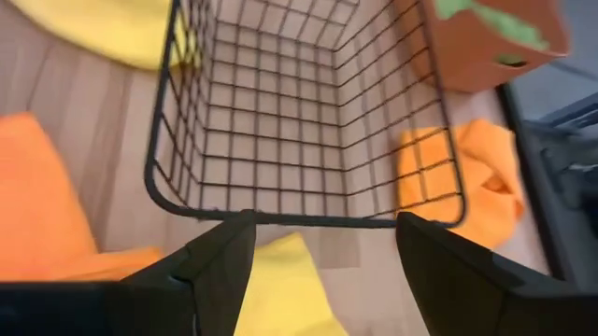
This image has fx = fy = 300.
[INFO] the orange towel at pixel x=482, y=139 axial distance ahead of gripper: 9.6 inches.
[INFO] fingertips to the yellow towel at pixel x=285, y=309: 6.9 inches.
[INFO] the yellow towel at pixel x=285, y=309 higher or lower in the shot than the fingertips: Lower.
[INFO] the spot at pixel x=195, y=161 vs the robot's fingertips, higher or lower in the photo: Higher.
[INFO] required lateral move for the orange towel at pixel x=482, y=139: Right.
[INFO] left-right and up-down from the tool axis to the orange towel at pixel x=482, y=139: Right: 7.9 inches / down: 1.4 inches.
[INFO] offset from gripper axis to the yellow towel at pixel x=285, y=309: Left: 0.9 inches / down: 5.6 inches.
